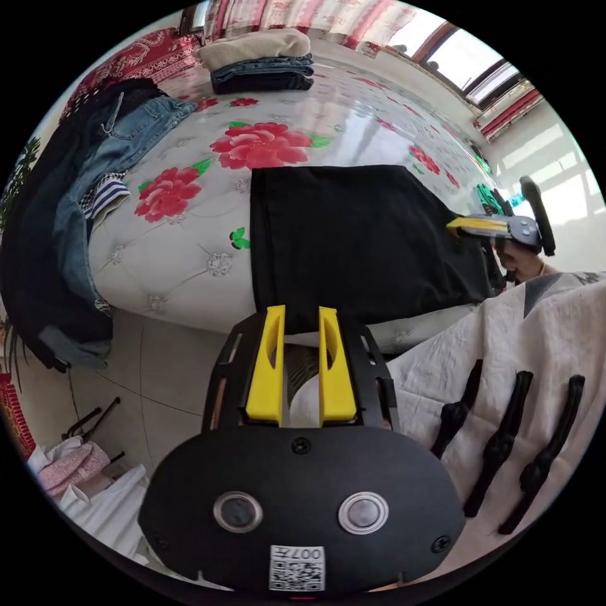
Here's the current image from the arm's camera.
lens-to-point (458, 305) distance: 25 centimetres.
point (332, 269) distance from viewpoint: 21 centimetres.
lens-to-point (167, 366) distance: 79 centimetres.
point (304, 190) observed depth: 22 centimetres.
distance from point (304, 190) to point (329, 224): 6 centimetres.
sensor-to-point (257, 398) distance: 6 centimetres.
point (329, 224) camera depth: 22 centimetres.
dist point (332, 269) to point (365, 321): 8 centimetres.
